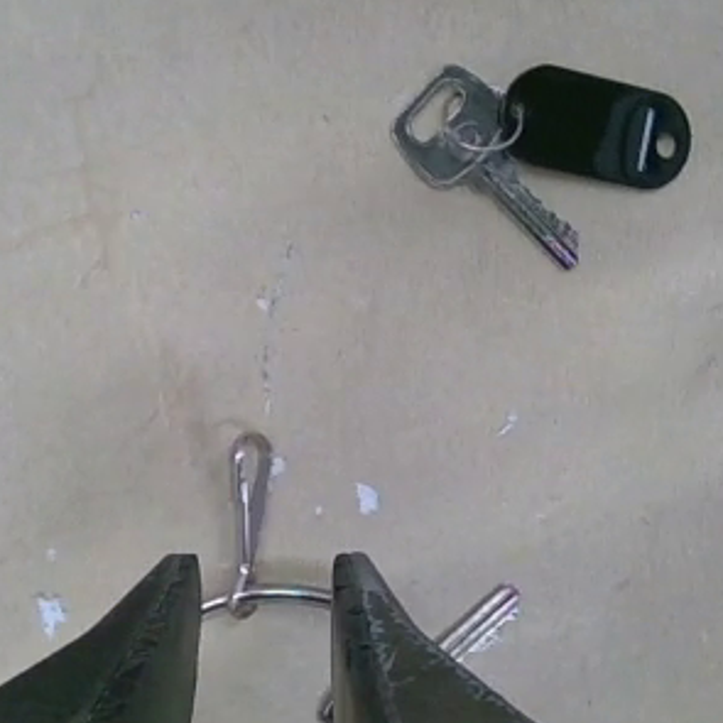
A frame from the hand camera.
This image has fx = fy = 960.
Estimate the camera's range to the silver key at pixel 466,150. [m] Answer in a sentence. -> That's 0.212 metres.
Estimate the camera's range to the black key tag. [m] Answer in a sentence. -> That's 0.215 metres.
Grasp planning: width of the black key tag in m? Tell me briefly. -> Around 0.022 metres across.
